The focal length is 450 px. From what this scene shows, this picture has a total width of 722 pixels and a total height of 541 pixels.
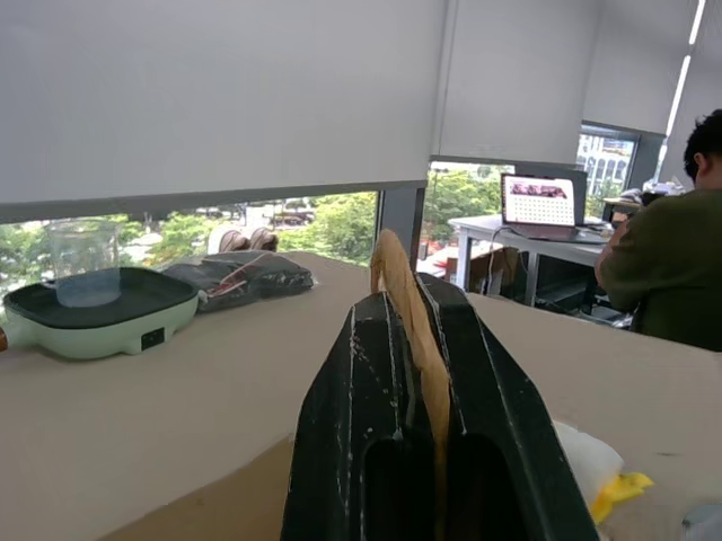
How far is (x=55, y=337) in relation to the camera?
40.7cm

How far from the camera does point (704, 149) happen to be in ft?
3.110

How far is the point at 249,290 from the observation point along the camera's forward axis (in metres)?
0.598

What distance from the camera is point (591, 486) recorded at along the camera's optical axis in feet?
0.910

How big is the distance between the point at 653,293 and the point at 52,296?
1011 mm

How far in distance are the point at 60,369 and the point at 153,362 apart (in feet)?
0.268

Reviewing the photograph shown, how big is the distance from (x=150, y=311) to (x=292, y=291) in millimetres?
232

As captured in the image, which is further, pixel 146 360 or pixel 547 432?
pixel 146 360

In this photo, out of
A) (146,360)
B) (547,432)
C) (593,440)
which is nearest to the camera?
(547,432)

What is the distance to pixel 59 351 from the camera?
1.365 feet

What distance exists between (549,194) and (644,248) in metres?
0.717

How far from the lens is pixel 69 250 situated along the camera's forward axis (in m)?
0.464

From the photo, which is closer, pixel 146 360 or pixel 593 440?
pixel 593 440

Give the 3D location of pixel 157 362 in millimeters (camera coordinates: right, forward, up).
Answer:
(-211, 440, -92)

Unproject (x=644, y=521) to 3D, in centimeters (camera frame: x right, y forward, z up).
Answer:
(18.2, 29.0, -16.6)

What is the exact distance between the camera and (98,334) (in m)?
0.417

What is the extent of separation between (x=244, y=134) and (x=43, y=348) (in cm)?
57.1

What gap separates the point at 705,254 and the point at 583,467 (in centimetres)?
74.5

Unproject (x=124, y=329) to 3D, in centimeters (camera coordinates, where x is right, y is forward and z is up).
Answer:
(-24.1, 43.4, -5.8)

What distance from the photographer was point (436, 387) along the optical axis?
0.061 meters

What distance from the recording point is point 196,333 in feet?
1.678

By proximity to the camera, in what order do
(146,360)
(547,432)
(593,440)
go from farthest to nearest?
(146,360), (593,440), (547,432)
